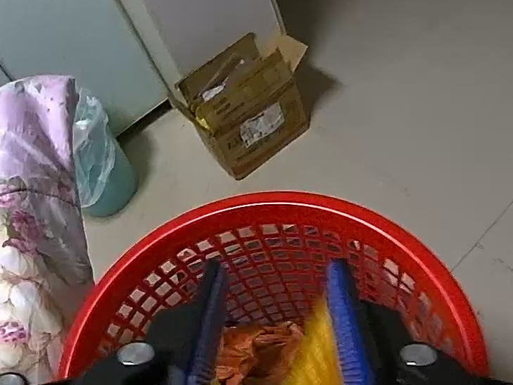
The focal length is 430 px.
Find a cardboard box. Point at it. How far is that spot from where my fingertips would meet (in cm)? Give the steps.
Where the fingertips would meet: pixel (281, 288), depth ≈ 12.9 cm
Cardboard box: pixel (244, 105), depth ≈ 103.6 cm
Forward = object depth − fingertip depth = 103.6 − 12.9 = 90.7 cm
Right of the fingertips ≈ -8.1 cm
Down from the fingertips ≈ -19.0 cm
Total distance = √(forward² + right² + down²) = √(90.7² + (-8.1)² + (-19.0)²) = 93.0 cm
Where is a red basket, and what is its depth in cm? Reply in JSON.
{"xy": [275, 241], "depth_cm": 24.4}
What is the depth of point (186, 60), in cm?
106.5
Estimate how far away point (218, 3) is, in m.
1.021
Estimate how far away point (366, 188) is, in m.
1.019
